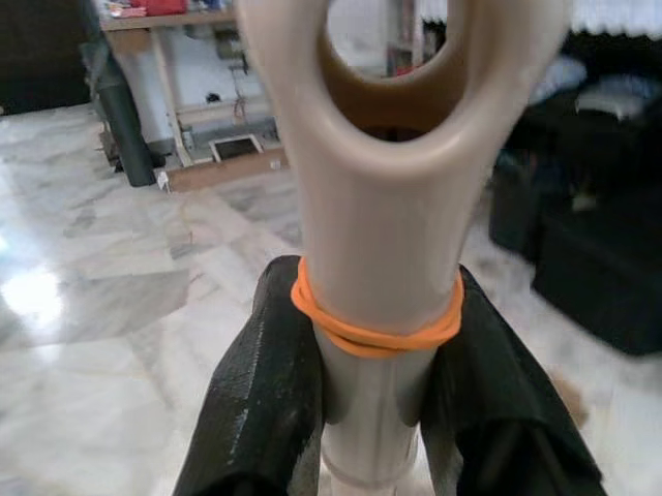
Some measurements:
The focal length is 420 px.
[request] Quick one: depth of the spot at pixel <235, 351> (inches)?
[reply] 2.8 in from the camera.
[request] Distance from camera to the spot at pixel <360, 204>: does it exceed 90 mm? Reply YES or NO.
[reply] NO.
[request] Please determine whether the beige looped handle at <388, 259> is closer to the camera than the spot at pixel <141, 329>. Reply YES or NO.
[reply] YES.
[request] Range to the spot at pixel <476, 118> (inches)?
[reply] Around 2.3 in.
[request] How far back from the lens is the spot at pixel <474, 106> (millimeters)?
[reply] About 58 mm from the camera.
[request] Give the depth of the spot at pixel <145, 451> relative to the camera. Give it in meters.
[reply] Looks like 0.894 m.
